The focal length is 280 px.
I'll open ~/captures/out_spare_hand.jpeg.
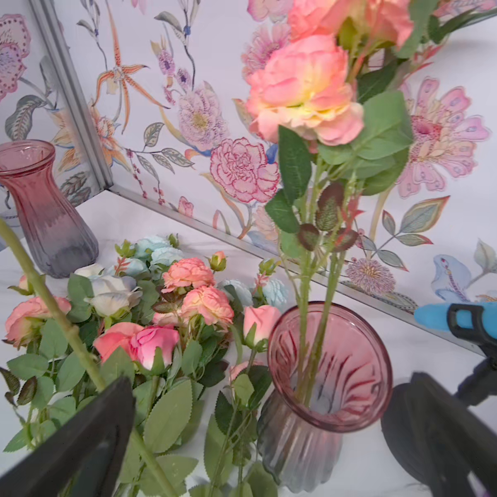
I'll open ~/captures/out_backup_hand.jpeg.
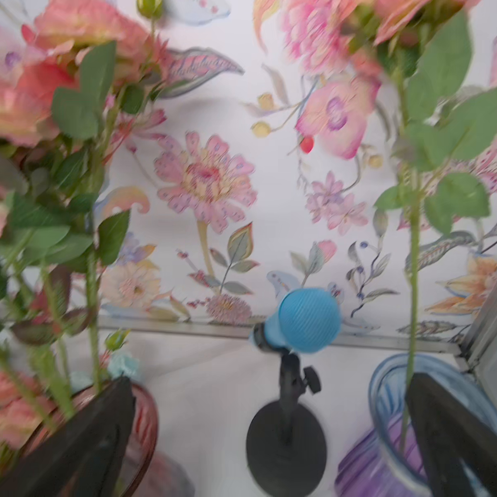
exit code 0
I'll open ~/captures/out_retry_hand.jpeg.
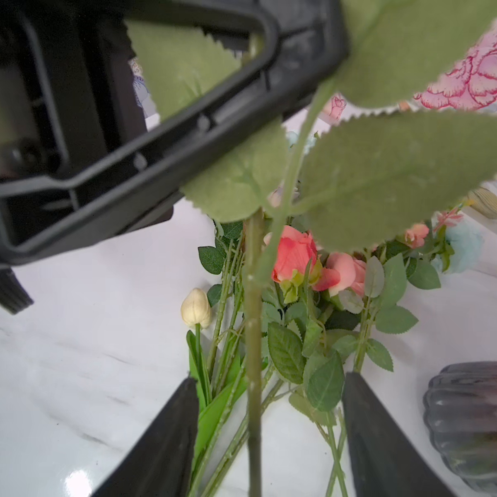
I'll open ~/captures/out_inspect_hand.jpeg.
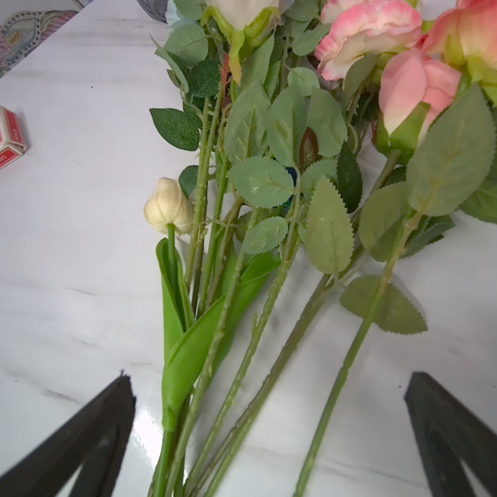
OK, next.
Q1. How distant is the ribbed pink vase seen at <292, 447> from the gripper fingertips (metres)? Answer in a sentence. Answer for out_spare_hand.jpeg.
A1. From the fingertips, the distance to the ribbed pink vase seen at <292, 447> comes to 0.220 meters.

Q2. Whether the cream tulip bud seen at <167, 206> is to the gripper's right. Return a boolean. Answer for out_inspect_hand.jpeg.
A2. false

